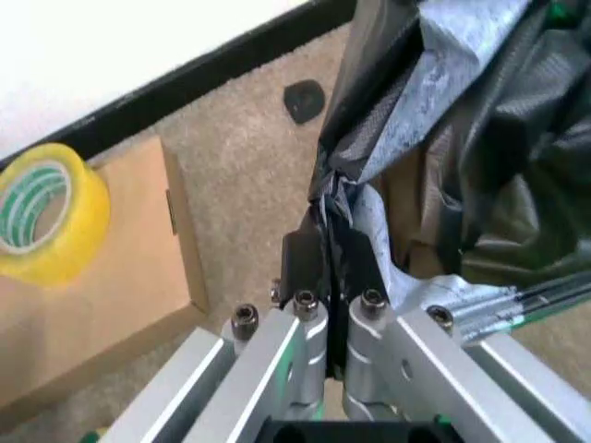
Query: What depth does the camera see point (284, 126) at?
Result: ~17.8 inches
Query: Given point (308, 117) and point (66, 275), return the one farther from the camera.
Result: point (308, 117)
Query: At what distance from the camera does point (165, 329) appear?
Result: ~13.0 inches
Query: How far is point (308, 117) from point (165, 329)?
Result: ~11.5 inches
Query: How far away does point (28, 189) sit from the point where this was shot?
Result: ~13.6 inches
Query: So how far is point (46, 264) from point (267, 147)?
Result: ~11.2 inches
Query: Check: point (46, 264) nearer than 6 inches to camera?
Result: no
